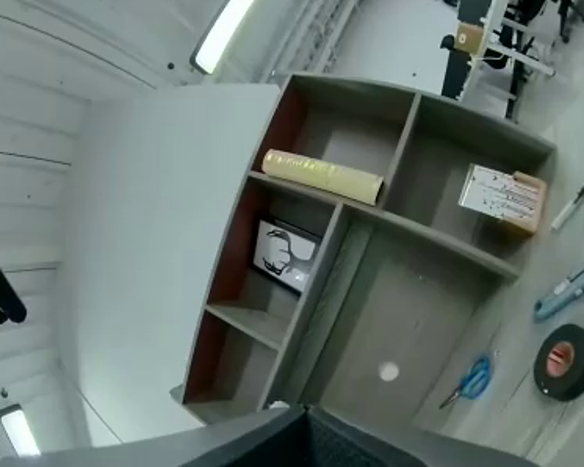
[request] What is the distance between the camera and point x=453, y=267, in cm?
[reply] 44.4 cm
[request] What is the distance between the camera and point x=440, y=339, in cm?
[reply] 42.8 cm
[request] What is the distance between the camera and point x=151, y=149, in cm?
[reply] 87.9 cm
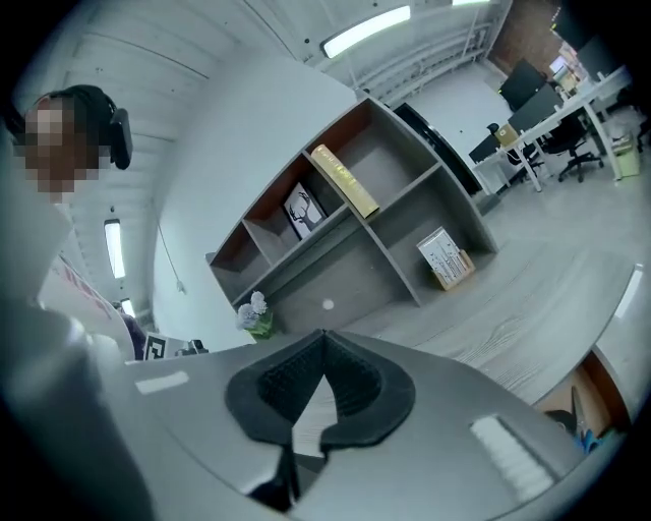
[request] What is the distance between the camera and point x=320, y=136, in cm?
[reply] 37.8 cm
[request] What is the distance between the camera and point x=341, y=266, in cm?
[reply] 55.8 cm
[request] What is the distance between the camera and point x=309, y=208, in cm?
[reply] 49.8 cm
